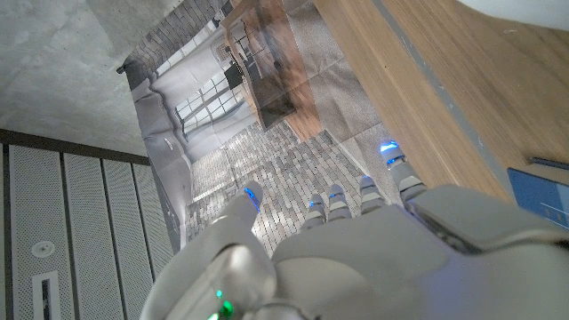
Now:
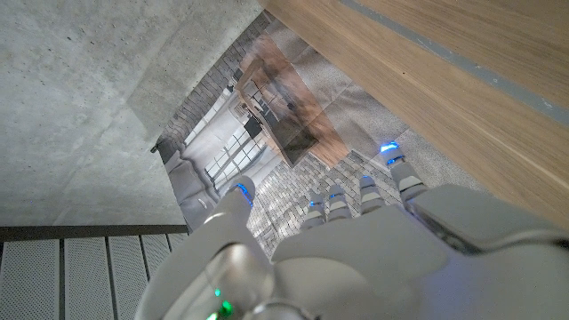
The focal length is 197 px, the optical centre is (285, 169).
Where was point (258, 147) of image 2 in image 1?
[235, 99]
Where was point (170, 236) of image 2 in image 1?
[134, 165]
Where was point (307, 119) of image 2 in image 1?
[290, 84]
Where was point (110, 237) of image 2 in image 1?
[66, 154]
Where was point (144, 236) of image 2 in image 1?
[106, 161]
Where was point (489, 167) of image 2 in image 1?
[431, 179]
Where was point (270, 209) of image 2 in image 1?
[236, 166]
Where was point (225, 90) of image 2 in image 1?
[210, 23]
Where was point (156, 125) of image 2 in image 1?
[125, 42]
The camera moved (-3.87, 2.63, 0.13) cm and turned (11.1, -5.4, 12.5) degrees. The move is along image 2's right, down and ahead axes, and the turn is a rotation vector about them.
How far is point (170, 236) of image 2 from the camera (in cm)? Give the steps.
Same point in image 1: (134, 165)
Lens distortion: small, but non-square pixels can throw off triangulation
Estimated depth ≈ 161.1 cm
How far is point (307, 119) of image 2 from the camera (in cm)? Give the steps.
Same point in image 1: (290, 84)
Lens distortion: small, but non-square pixels can throw off triangulation
Estimated depth ≈ 67.4 cm
